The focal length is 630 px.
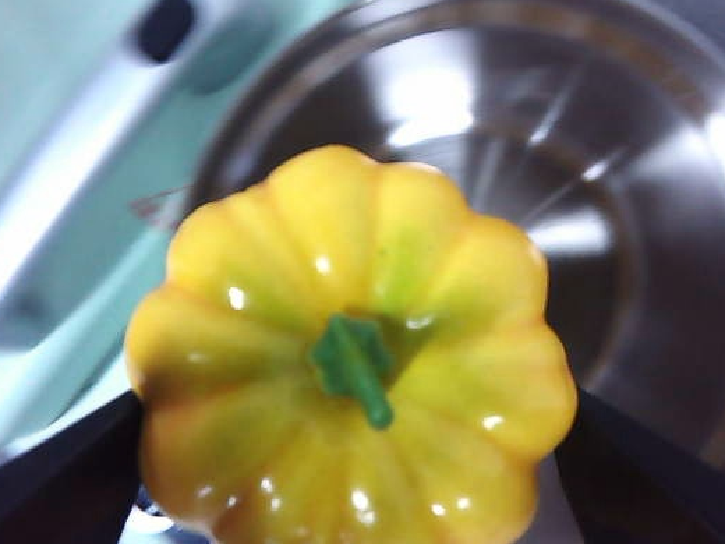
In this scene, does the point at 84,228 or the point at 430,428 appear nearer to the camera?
the point at 430,428

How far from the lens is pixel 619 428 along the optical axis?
101mm

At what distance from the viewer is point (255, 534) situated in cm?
8.7

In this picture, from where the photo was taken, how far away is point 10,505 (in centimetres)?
7.9

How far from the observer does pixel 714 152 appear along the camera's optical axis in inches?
6.21

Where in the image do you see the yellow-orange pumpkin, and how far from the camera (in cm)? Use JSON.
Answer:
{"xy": [353, 364], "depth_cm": 8.3}

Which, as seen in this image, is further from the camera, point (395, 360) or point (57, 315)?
point (57, 315)

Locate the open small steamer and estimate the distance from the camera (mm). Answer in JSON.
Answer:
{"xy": [646, 198], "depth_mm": 181}

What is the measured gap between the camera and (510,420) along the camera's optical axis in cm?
9.1

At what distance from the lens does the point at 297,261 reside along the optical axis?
9.7cm

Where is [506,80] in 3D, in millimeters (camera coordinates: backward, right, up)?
(-181, 42, 55)

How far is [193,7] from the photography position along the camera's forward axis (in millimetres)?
175

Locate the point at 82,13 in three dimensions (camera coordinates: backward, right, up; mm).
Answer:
(-218, -98, 91)

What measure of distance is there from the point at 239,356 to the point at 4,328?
0.148m

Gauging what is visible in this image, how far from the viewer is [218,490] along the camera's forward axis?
0.291 feet

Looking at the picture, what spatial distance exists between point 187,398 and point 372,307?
30mm

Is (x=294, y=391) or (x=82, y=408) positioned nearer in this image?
(x=294, y=391)

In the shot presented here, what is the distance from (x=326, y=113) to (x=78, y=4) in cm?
10.9

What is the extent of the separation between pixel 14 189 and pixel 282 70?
0.085 m
